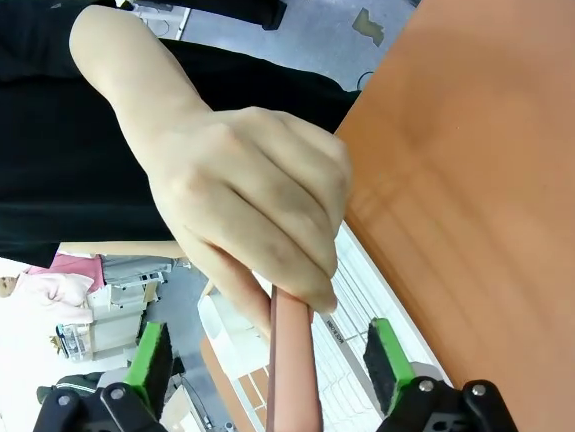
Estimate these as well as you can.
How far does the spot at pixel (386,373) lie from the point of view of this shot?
0.123 meters
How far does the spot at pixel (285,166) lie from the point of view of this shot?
0.185 meters
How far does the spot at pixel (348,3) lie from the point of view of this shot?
1.310 meters
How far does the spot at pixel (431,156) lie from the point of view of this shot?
0.433 meters
